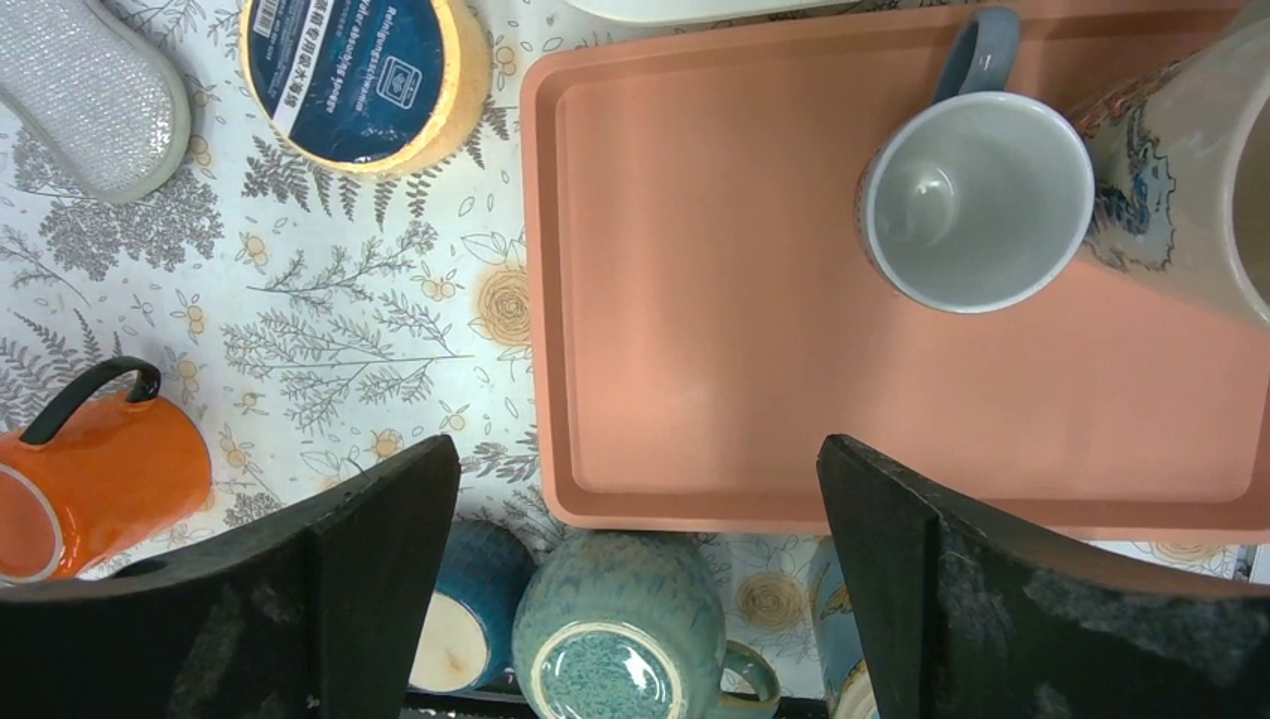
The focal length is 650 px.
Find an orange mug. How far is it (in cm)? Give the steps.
Position in the image: (108, 465)
Opposite edges: (47, 406), (122, 549)
Size in pixels = sqrt((122 - 47)^2 + (549 - 406)^2) = 161 px
True size ≈ 8.6 cm
Distance from the camera = focal length * true size / size in pixels = 650 * 8.6 / 161 = 34.7 cm
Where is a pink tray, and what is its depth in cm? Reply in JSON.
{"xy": [730, 343], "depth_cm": 31.9}
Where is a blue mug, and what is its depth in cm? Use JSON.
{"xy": [487, 562], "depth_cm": 35.0}
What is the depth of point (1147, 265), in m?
0.20
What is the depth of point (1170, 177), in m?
0.17
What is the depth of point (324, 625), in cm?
8.8
